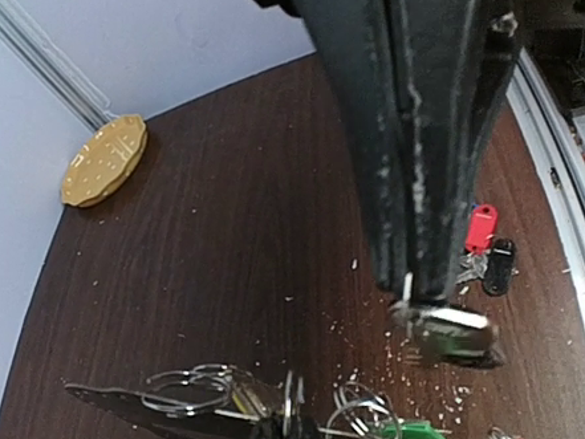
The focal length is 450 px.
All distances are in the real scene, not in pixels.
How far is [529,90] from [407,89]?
0.43 m

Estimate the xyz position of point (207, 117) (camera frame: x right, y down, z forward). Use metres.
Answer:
(-0.129, -0.155, 0.657)

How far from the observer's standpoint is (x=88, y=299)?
0.54 m

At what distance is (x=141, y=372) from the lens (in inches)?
17.16

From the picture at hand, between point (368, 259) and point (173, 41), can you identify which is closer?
point (368, 259)

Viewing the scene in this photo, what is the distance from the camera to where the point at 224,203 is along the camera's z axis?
20.65 inches

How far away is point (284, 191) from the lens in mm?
489

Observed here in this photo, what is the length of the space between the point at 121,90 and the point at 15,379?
1.767 ft

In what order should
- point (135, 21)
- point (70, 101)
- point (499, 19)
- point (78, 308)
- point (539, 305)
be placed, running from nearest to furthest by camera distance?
point (499, 19)
point (539, 305)
point (78, 308)
point (135, 21)
point (70, 101)

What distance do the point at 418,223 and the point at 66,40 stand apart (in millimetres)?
804

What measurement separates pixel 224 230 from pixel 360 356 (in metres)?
0.22

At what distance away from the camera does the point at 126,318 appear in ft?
1.61

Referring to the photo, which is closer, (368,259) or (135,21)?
(368,259)

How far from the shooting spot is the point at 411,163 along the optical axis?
0.226ft

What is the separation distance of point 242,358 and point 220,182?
0.24 meters

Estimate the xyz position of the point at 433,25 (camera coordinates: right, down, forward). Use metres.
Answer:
(0.022, -0.030, 0.062)

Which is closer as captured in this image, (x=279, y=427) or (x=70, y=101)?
(x=279, y=427)

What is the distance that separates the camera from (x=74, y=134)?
0.78 meters

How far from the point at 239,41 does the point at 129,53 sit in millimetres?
200

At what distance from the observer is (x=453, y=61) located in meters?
0.06

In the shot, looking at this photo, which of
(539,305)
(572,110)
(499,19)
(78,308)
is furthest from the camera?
(78,308)

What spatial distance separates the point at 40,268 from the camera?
25.51 inches

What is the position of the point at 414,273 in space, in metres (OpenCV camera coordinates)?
(0.021, 0.009, 0.074)
